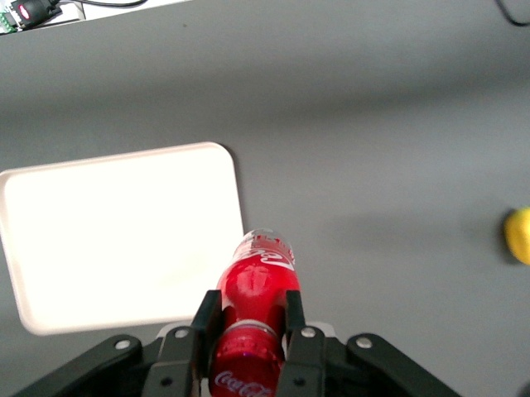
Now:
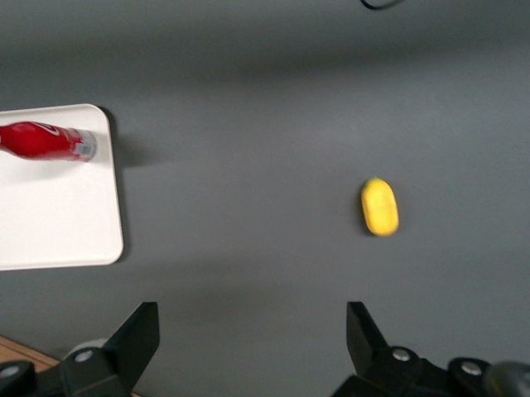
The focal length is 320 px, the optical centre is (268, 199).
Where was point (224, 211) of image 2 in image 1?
[361, 250]
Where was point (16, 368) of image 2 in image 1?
on the gripper
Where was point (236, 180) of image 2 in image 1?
[375, 217]
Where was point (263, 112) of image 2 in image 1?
[404, 143]
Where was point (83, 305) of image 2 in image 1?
hidden
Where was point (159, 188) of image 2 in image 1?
[291, 230]
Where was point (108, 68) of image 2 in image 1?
[232, 102]
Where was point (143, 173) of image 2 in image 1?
[273, 214]
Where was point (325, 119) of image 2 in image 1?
[470, 147]
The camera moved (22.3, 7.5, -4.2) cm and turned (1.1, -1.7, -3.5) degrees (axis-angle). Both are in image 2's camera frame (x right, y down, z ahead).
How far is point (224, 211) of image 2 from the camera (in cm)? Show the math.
Same point in image 1: (361, 250)
Lens distortion: small
With the camera's turn undone = (361, 250) rotated by (-1.1, 1.7, 3.5) degrees = (368, 263)
Disparity in x = 368 - 224 = 144 px
Pixels from centre = 368 - 268 = 100 px
Depth = (focal length * move right - pixels from centre * move ahead) / disparity = (320 * 22.3 - 100 * (-4.2)) / 144 = (7136 - (-420)) / 144 = 7556 / 144 = 52.5 cm
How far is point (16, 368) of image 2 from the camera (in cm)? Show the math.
Same point in image 1: it moves with the camera, so can't triangulate
Estimated depth ~ 9.2 cm
